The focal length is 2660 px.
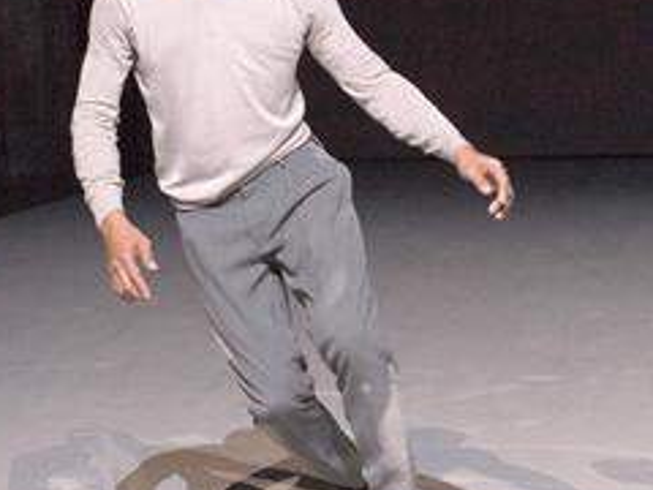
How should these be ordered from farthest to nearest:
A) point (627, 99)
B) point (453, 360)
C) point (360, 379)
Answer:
point (627, 99) → point (453, 360) → point (360, 379)

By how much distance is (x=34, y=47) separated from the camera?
19.0m

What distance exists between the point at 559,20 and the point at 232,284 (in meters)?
15.0

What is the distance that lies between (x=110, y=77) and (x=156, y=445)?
2.02 metres

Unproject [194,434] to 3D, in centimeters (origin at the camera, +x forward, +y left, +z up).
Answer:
(791, 39, -56)

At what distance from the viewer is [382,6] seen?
20.8 m

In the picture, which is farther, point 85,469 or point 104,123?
point 85,469

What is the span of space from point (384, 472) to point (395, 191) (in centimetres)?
1186

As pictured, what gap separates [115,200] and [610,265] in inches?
268

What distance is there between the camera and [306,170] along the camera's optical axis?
19.4 ft

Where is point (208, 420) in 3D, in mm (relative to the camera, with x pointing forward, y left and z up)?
(8150, 359, -535)

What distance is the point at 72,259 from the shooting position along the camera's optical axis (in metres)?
13.5

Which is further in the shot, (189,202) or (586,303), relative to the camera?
(586,303)

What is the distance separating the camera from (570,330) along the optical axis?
10.1 meters

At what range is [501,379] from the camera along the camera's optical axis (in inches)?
350

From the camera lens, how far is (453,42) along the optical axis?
20.8 meters

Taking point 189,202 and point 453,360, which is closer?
point 189,202

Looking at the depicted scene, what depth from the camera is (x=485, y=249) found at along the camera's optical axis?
44.2ft

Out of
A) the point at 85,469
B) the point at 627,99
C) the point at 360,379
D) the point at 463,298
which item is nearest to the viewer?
the point at 360,379

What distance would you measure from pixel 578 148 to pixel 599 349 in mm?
11259

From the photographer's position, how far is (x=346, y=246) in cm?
583

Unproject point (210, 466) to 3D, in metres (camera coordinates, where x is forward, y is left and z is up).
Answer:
(7.35, 0.32, -0.61)

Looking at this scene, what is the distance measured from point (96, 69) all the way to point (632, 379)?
337 centimetres
